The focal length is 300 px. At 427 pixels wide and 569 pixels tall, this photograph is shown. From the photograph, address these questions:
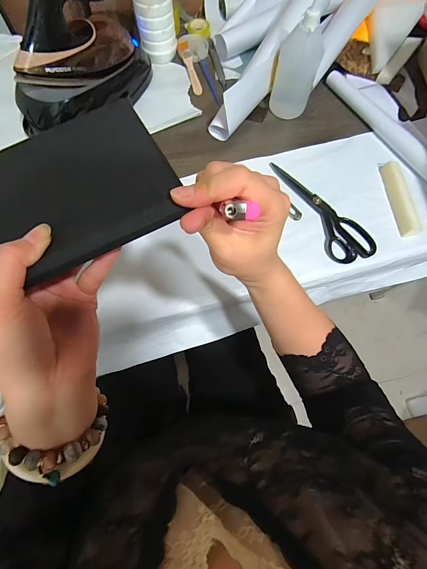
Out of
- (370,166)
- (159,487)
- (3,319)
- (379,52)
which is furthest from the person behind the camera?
(379,52)

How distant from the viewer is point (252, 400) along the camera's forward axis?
0.540m

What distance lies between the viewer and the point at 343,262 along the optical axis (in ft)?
1.710

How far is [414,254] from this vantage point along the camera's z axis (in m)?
0.545

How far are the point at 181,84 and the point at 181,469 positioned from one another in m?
0.714

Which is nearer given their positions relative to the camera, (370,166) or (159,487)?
(159,487)

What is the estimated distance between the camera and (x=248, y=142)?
0.609 metres

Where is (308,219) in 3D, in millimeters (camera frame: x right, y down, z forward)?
(174, -118, 540)

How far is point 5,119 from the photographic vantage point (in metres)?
0.619

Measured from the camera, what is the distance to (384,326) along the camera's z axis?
4.113 feet

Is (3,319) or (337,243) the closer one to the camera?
(3,319)

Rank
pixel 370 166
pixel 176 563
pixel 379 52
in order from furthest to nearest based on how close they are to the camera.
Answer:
pixel 379 52 → pixel 370 166 → pixel 176 563

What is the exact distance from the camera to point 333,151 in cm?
57.4

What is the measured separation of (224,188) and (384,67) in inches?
28.84

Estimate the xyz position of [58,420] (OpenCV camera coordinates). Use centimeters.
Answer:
(-11.3, 9.9, 21.6)

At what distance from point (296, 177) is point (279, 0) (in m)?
0.419

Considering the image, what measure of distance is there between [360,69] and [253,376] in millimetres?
725

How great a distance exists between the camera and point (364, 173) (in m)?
0.578

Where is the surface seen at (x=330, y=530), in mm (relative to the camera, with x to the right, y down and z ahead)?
(81, 171, 205)

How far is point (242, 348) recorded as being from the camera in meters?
0.543

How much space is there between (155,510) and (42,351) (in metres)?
0.158

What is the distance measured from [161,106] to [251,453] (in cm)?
64.9
